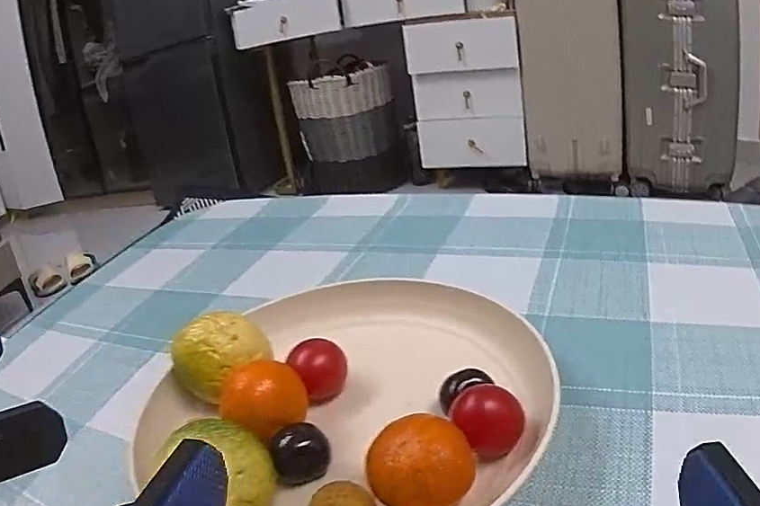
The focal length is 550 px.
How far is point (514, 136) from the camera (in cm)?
186.2
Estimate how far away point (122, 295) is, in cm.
45.8
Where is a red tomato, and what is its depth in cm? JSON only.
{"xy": [484, 411], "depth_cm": 23.3}
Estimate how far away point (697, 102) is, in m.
1.58
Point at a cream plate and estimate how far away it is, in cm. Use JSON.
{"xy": [405, 333], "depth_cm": 34.1}
